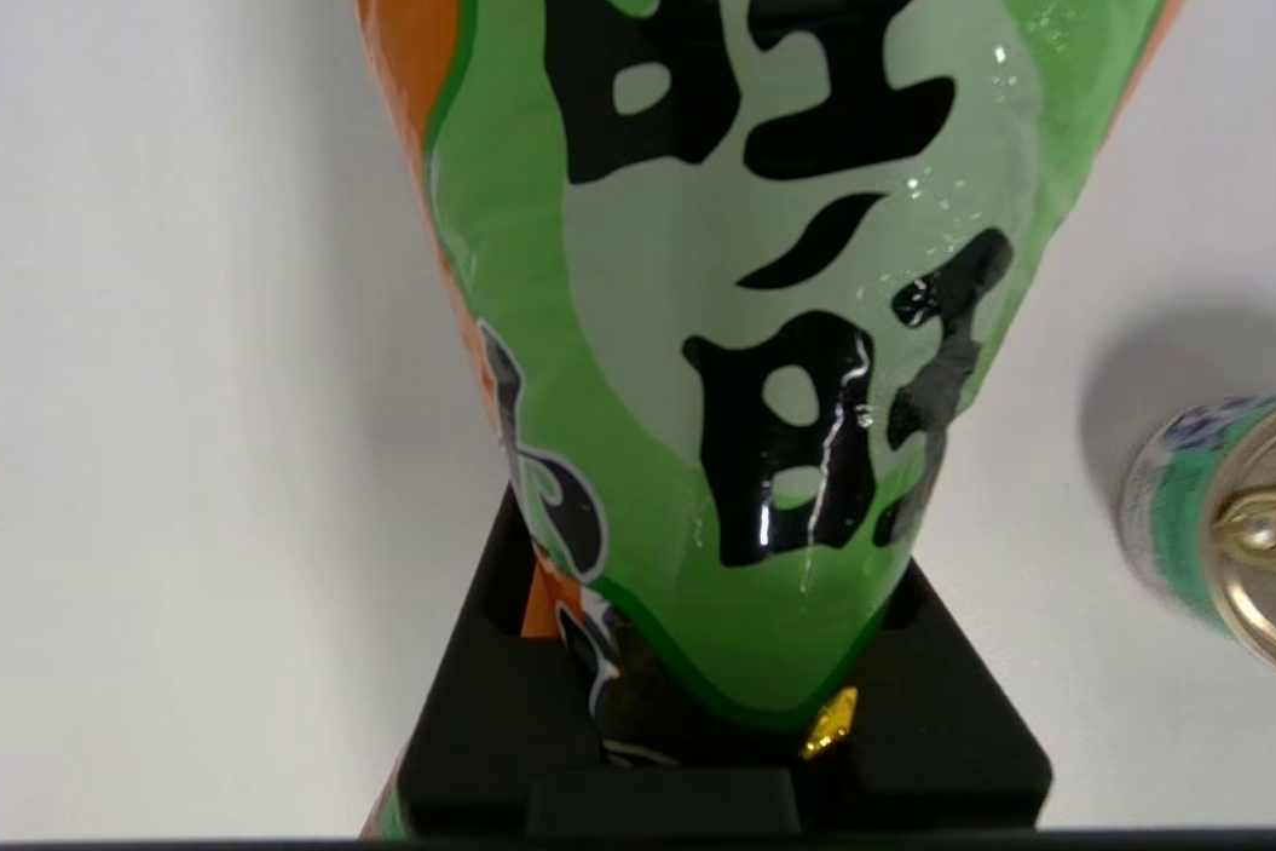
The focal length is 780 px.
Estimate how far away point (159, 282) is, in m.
0.209
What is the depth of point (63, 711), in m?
0.216
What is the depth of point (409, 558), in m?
0.209
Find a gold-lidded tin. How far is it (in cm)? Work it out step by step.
Pixel: (1252, 483)
Edges: (1249, 397), (1249, 644)
Span in the image = 644 - 397 = 247 px
Physical span ~ 5.5 cm
Distance from the camera = focal length * physical span / span in the image = 780 * 5.5 / 247 = 17.4 cm
